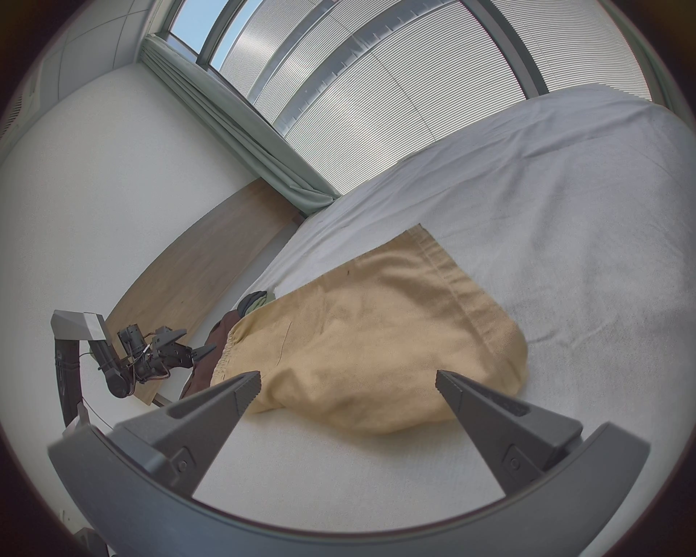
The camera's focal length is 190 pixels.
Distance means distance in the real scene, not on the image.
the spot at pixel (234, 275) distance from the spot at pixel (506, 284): 111.7 centimetres.
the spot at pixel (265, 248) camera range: 111.7 centimetres.
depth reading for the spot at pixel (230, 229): 98.1 centimetres.
